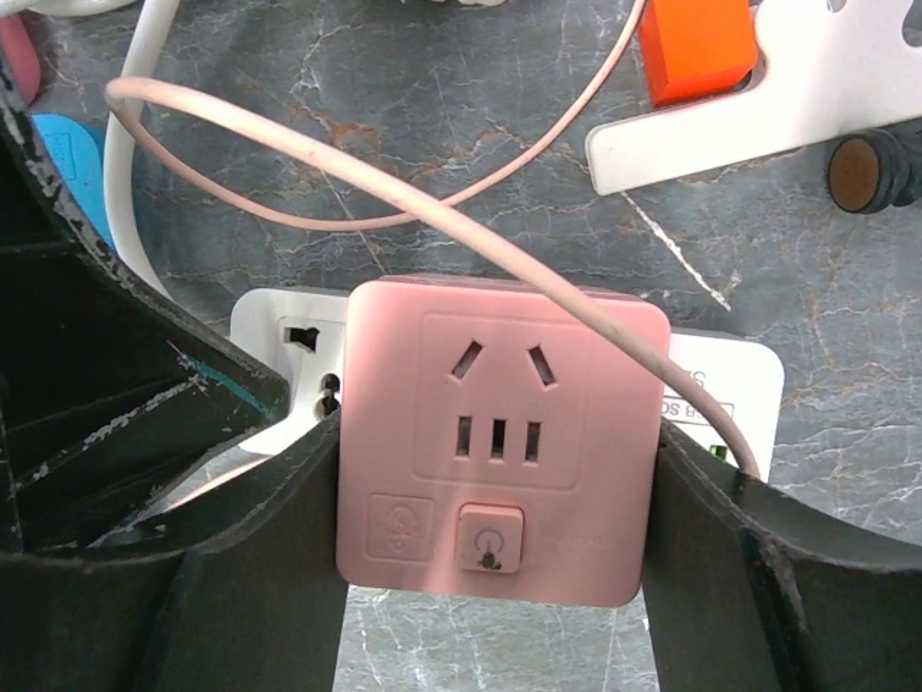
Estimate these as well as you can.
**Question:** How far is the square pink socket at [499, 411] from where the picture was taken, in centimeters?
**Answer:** 11.4 centimeters

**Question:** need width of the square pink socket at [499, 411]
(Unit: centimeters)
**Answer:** 5.7 centimeters

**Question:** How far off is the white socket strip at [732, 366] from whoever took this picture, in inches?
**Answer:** 6.8 inches

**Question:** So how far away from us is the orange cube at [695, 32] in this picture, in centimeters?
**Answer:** 17.0 centimeters

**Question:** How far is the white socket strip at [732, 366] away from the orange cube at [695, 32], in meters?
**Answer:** 0.093 meters

